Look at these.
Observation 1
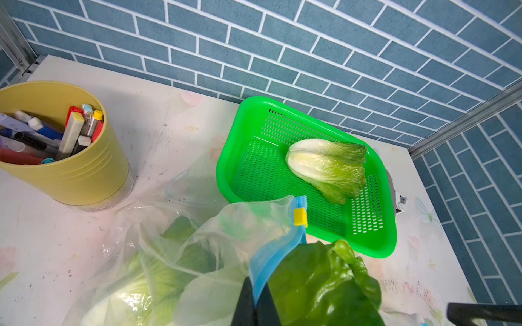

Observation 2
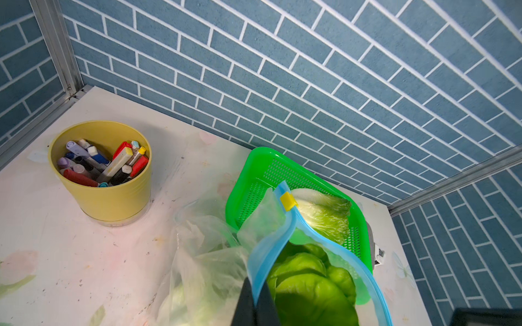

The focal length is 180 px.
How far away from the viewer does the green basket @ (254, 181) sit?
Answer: It's about 54.4 cm away.
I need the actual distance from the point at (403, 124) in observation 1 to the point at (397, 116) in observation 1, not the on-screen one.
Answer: Around 5.1 cm.
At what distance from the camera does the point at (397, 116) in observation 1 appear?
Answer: 60.9 cm from the camera.
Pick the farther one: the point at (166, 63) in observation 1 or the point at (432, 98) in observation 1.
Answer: The farther one is the point at (432, 98) in observation 1.
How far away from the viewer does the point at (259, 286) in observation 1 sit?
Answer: Close to 7.8 cm.
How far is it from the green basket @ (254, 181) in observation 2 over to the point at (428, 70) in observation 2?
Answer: About 47.0 cm.
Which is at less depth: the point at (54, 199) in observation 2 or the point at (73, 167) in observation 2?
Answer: The closer one is the point at (73, 167) in observation 2.
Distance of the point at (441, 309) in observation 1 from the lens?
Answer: 44.2 cm, roughly.
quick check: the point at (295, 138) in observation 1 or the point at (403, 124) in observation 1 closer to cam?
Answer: It's the point at (295, 138) in observation 1.
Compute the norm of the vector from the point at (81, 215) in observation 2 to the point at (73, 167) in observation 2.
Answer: Close to 13.3 cm.
